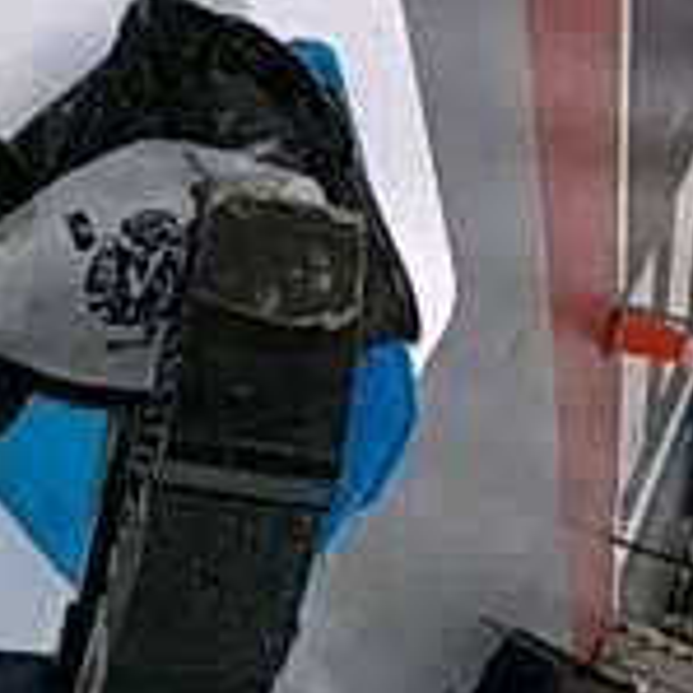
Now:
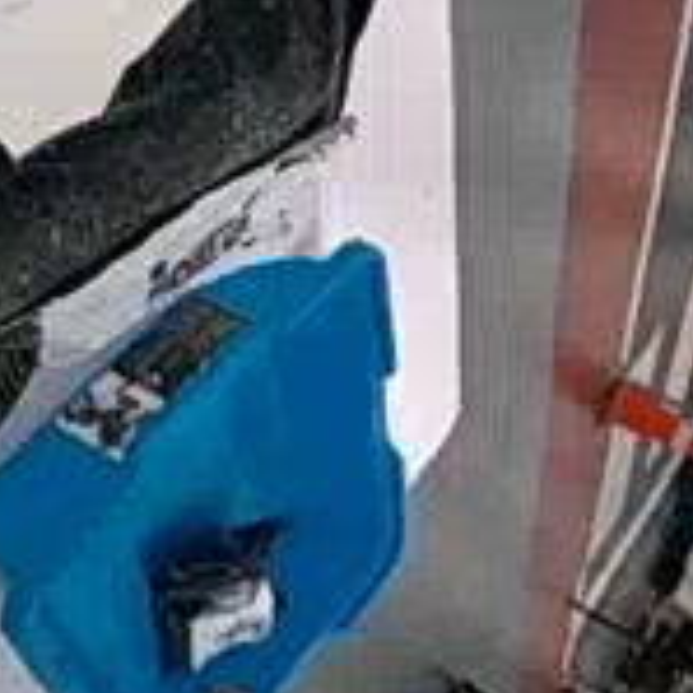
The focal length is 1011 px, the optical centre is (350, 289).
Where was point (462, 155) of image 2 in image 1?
[424, 95]
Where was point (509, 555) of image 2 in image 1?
[540, 500]
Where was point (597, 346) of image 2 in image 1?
[592, 279]
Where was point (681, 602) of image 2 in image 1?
out of view
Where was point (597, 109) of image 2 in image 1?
[551, 33]
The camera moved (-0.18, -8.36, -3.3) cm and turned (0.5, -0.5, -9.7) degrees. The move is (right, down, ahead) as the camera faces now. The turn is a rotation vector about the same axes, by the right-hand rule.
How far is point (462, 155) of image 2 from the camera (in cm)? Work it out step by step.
Match in image 1: (424, 95)
Lens distortion: small
With the camera's turn undone = (424, 95) rotated by (-0.5, 0.5, 9.7) degrees = (464, 120)
Parallax in y = 120 − 155 = -35 px
Pixels from centre = 120 − 289 = -169 px
Depth = (focal length × move down − pixels from centre × move ahead) / parallax = (1011 × (-8.36) − (-169) × (-3.3)) / (-35) = (-8451.96 − 557.7) / (-35) = -9009.66 / (-35) = 257.4 cm
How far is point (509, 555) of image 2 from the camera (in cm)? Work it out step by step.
Match in image 1: (540, 500)
Lens distortion: small
With the camera's turn undone = (540, 500) rotated by (-0.5, 0.5, 9.7) degrees = (510, 539)
Parallax in y = 539 − 555 = -16 px
Pixels from centre = 539 − 289 = 250 px
Depth = (focal length × move down − pixels from centre × move ahead) / parallax = (1011 × (-8.36) − 250 × (-3.3)) / (-16) = (-8451.96 − (-825)) / (-16) = -7626.96 / (-16) = 476.7 cm
